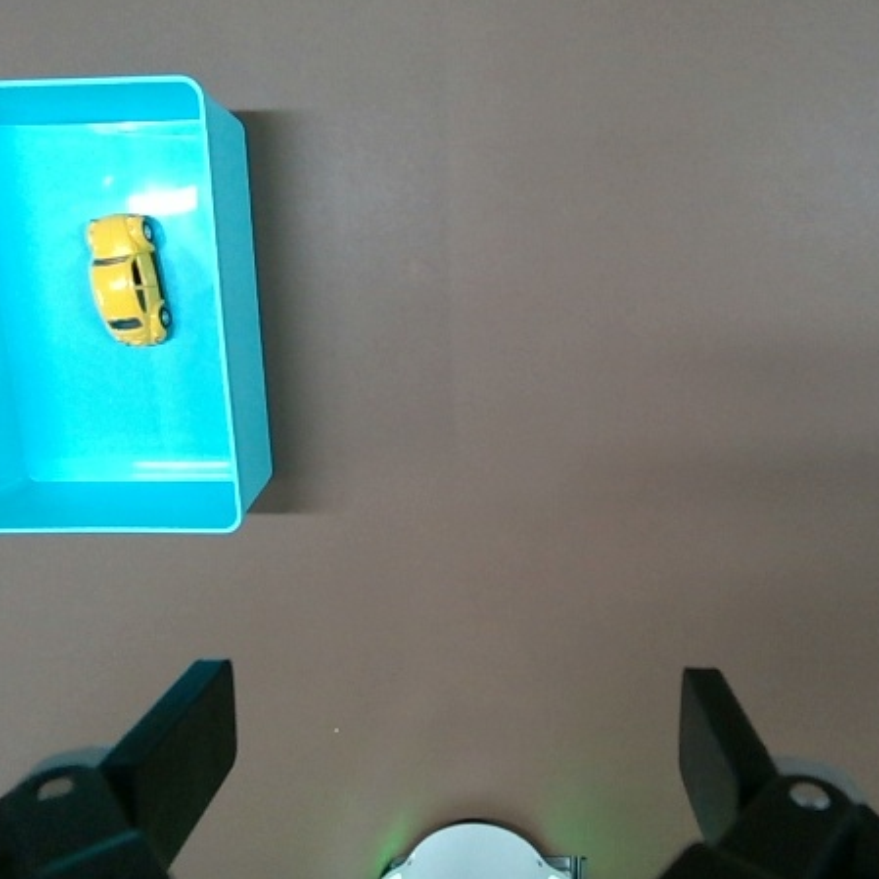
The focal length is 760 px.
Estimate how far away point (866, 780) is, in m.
0.714
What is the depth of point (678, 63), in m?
0.579
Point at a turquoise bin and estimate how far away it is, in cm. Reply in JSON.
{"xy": [51, 425], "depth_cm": 65.9}
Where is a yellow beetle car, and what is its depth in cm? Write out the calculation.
Position in the image: (130, 296)
Opposite edges: (114, 216), (140, 345)
Size in the image = √((140 - 114)² + (345 - 216)²) = 132 px
Real size ≈ 10.2 cm
Distance from the camera = focal length × real size / size in the image = 760 × 10.2 / 132 = 58.7 cm
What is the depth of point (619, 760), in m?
0.716
